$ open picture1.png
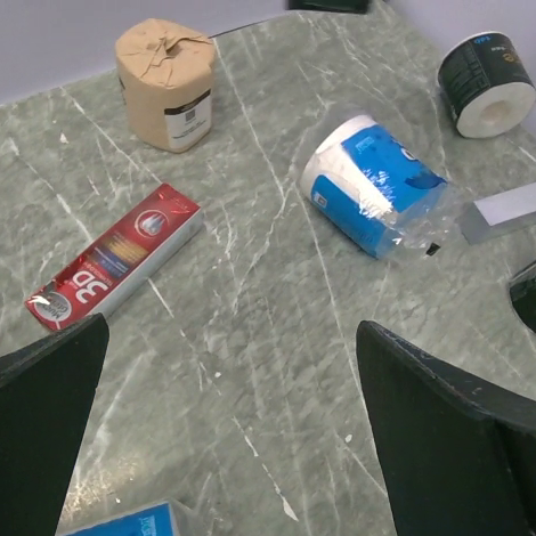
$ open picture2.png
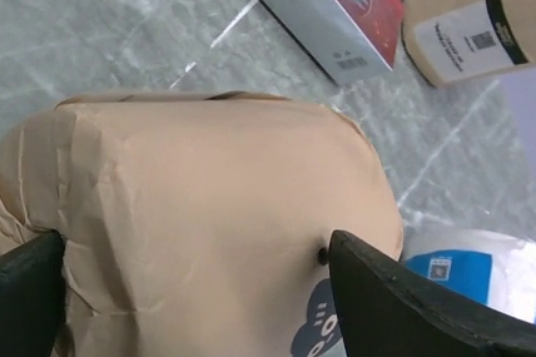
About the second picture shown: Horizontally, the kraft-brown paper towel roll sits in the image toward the right.
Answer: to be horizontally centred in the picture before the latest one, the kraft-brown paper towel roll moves right.
